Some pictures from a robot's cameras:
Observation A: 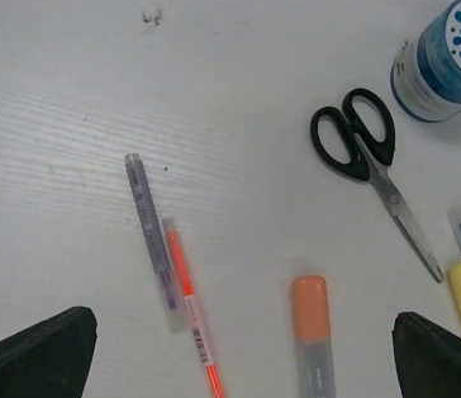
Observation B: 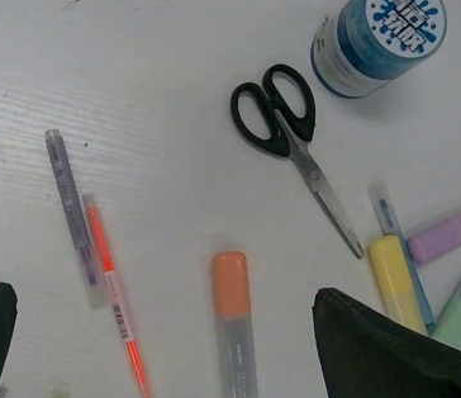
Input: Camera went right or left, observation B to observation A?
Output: left
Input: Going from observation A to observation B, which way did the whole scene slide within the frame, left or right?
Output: left
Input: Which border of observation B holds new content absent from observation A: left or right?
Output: right
